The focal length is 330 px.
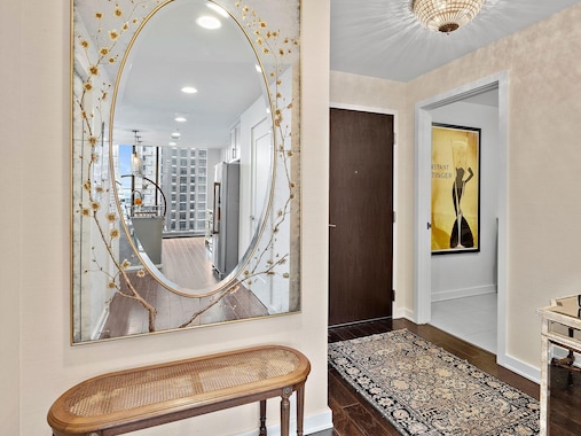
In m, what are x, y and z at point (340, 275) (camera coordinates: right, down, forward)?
(0.53, 0.60, 3.38)

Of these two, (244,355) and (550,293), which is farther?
(550,293)

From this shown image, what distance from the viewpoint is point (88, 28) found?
4.67ft

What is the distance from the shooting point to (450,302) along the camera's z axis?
13.3ft

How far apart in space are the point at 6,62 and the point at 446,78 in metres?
3.21

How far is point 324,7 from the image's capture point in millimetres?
1826

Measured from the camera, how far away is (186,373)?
4.81ft

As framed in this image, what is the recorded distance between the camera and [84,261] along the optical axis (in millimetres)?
1461

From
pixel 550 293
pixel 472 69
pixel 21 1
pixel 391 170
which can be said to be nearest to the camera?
pixel 21 1

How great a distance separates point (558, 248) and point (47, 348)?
2979mm

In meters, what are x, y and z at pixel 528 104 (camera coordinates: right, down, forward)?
(1.79, -0.85, 2.33)

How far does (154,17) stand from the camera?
4.94ft

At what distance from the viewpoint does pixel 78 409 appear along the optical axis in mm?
1231

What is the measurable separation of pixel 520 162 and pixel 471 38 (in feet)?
3.53

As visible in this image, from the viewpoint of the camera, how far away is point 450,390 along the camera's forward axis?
7.08 ft

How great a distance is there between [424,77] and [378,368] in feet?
9.31

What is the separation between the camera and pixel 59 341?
4.71 ft

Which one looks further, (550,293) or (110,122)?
(550,293)

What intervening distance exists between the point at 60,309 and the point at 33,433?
1.64ft

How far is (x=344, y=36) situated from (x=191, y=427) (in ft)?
9.17

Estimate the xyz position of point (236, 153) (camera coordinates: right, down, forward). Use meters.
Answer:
(-0.28, -0.35, 1.74)

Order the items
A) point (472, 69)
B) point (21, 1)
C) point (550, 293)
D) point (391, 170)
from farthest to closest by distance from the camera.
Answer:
point (391, 170), point (472, 69), point (550, 293), point (21, 1)
